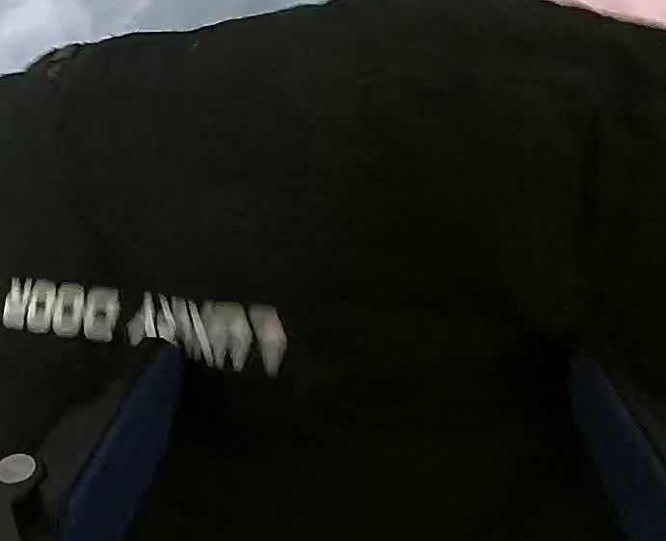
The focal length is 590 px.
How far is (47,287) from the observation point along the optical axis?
5.11 inches

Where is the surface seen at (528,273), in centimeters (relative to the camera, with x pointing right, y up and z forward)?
(3.7, -0.1, 11.0)

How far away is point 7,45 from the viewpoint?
0.665 ft

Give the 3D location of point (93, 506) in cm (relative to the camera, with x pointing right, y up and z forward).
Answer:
(-3.6, -3.6, 7.9)

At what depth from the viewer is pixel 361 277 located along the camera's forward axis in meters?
0.116

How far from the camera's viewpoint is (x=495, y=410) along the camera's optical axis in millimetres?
112

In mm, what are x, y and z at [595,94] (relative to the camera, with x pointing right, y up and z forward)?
(53, 35, 110)

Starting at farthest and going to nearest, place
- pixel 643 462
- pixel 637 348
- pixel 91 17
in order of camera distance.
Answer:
1. pixel 91 17
2. pixel 637 348
3. pixel 643 462

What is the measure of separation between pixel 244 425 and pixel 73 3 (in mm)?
167

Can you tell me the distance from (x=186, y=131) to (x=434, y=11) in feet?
0.199

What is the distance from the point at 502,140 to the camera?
111 mm

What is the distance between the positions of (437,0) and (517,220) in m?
0.053

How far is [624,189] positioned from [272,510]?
9.6cm

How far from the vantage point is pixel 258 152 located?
0.122 metres

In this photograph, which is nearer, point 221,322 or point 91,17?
point 221,322

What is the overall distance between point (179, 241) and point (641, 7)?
12.6 centimetres

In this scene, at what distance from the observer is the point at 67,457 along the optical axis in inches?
3.27

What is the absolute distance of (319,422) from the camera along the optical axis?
0.118 m

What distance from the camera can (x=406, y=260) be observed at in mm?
115

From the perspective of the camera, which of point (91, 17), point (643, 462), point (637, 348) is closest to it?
point (643, 462)

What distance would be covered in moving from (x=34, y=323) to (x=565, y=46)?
0.444 feet

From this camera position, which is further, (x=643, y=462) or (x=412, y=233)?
(x=412, y=233)

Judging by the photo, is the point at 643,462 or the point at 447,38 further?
the point at 447,38
